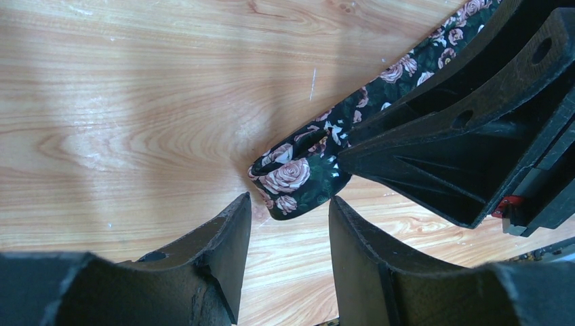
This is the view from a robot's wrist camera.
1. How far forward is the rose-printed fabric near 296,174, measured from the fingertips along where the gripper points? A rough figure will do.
Approx. 1 in
